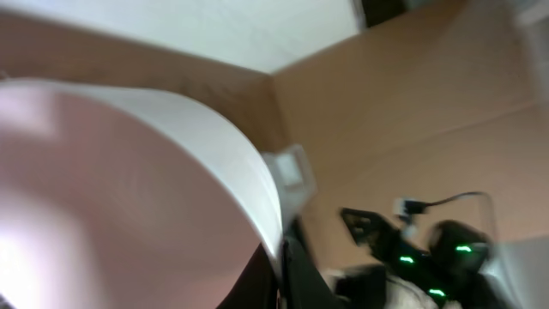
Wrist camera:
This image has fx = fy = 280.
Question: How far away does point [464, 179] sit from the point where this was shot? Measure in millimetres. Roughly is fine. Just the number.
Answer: 912

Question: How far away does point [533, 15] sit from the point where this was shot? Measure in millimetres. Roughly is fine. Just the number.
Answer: 777

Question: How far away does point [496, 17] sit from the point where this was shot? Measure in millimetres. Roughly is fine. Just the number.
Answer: 806

